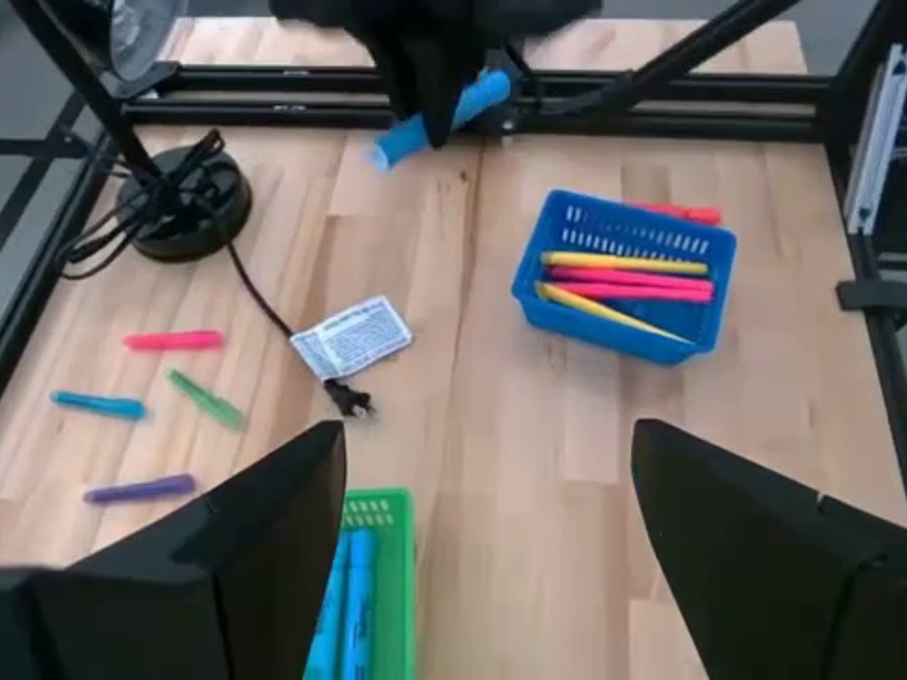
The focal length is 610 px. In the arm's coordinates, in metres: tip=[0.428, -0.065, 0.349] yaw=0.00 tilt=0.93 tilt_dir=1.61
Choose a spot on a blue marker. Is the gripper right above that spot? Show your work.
Blue marker: pixel (361, 573)
Going straight down, the gripper lands at: (486, 663)
Gap right in the image ≈ -0.084 m
Gap up in the image ≈ 0.053 m
Image right, in the arm's axes = (cos(yaw), sin(yaw)) = (cos(0.00), sin(0.00)) = (1.000, 0.000)
Image up, in the arm's axes = (-sin(yaw), cos(yaw)) = (0.000, 1.000)
Move = gap right × image right + gap up × image up = -0.084 × (1.000, 0.000) + 0.053 × (0.000, 1.000) = (-0.084, 0.053) m
New position = tip + move = (0.428, -0.065) + (-0.084, 0.053) = (0.344, -0.012) m
Length of the move = √((-0.084)² + 0.053²) = 0.099 m
Lined up (within 0.02 m)? 0.099 ≥ 0.02, so no
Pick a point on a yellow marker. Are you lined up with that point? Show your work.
Yellow marker: pixel (550, 291)
Going straight down, the gripper lands at: (486, 663)
Gap right in the image ≈ 0.062 m
Gap up in the image ≈ 0.269 m
Image right, in the arm's axes = (cos(yaw), sin(yaw)) = (cos(0.00), sin(0.00)) = (1.000, 0.000)
Image up, in the arm's axes = (-sin(yaw), cos(yaw)) = (0.000, 1.000)
Move = gap right × image right + gap up × image up = 0.062 × (1.000, 0.000) + 0.269 × (0.000, 1.000) = (0.062, 0.269) m
New position = tip + move = (0.428, -0.065) + (0.062, 0.269) = (0.490, 0.204) m
Length of the move = √(0.062² + 0.269²) = 0.276 m
Lined up (within 0.02 m)? 0.276 ≥ 0.02, so no
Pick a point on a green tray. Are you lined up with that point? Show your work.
Green tray: pixel (378, 509)
Going straight down, the gripper lands at: (486, 663)
Gap right in the image ≈ -0.071 m
Gap up in the image ≈ 0.091 m
Image right, in the arm's axes = (cos(yaw), sin(yaw)) = (cos(0.00), sin(0.00)) = (1.000, 0.000)
Image up, in the arm's axes = (-sin(yaw), cos(yaw)) = (0.000, 1.000)
Move = gap right × image right + gap up × image up = -0.071 × (1.000, 0.000) + 0.091 × (0.000, 1.000) = (-0.071, 0.091) m
New position = tip + move = (0.428, -0.065) + (-0.071, 0.091) = (0.357, 0.026) m
Length of the move = √((-0.071)² + 0.091²) = 0.115 m
Lined up (within 0.02 m)? 0.115 ≥ 0.02, so no
